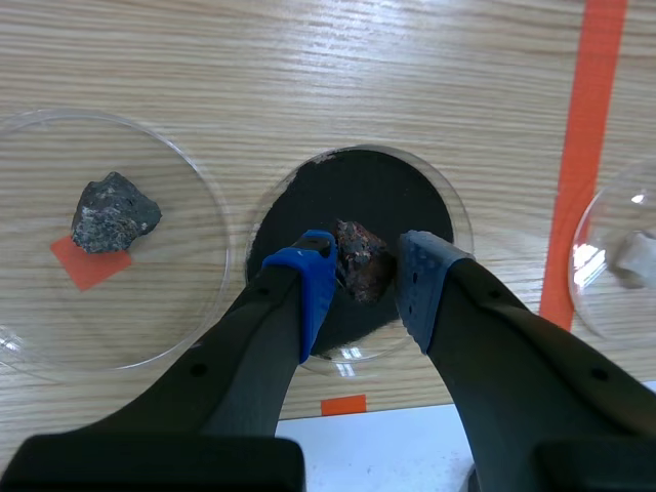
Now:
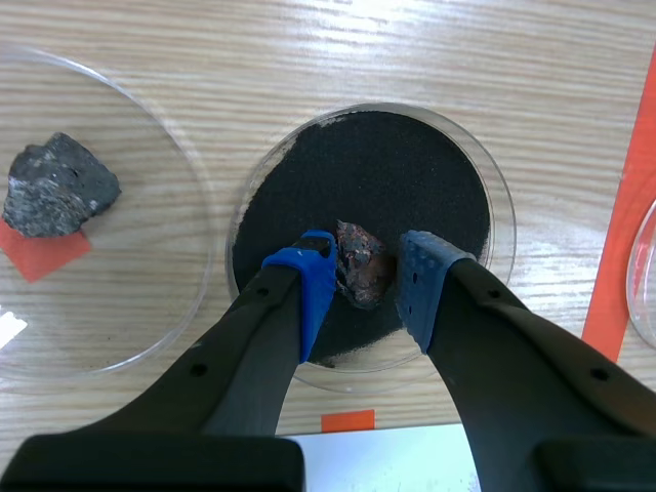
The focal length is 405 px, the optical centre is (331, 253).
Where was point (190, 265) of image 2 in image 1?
[211, 274]
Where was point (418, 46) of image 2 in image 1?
[388, 97]
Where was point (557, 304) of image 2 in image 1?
hidden
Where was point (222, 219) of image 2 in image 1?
[237, 236]
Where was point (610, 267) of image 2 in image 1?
[554, 267]
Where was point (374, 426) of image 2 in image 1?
[366, 410]
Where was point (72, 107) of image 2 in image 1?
[120, 151]
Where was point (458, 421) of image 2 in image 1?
[437, 403]
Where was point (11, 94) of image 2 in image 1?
[75, 143]
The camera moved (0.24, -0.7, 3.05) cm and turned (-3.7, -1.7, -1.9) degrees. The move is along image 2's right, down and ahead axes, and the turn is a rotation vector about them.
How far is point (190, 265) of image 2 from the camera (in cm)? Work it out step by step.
Match in image 1: (211, 274)
Lens distortion: small
With the camera's turn undone = (211, 274) rotated by (3.7, 1.7, 1.9) degrees = (224, 244)
Disparity in x = 224 - 190 = 34 px
Pixels from centre = 224 - 331 = -107 px
Depth = (focal length · move right - pixels from centre · move ahead) / disparity = (405 · 0.24 - (-107) · 3.05) / 34 = (97.2 - (-326.35)) / 34 = 423.55 / 34 = 12.5 cm
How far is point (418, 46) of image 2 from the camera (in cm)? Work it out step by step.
Match in image 1: (388, 97)
Lens distortion: small
With the camera's turn undone = (388, 97) rotated by (3.7, 1.7, 1.9) degrees = (408, 68)
Disparity in y = 68 - 46 = 22 px
Pixels from centre = 68 - 253 = -185 px
Depth = (focal length · move down - pixels from centre · move ahead) / disparity = (405 · (-0.7) - (-185) · 3.05) / 22 = (-283.5 - (-564.25)) / 22 = 280.75 / 22 = 12.8 cm
